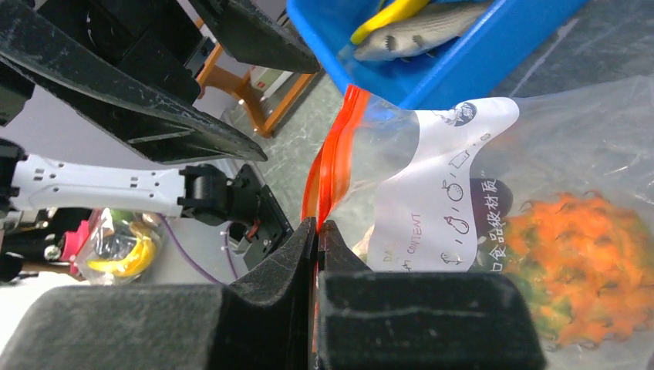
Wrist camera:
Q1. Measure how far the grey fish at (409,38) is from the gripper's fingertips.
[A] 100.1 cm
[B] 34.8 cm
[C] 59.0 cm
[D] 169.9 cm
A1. B

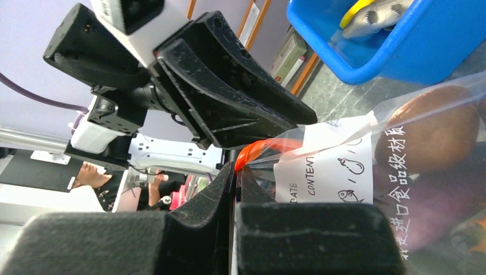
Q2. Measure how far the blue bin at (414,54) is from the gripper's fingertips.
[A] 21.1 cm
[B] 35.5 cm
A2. A

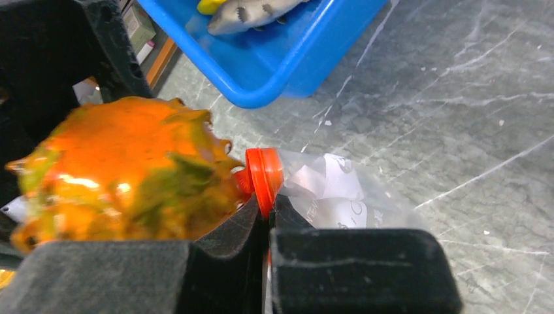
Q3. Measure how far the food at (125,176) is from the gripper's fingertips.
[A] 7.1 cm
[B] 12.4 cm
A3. A

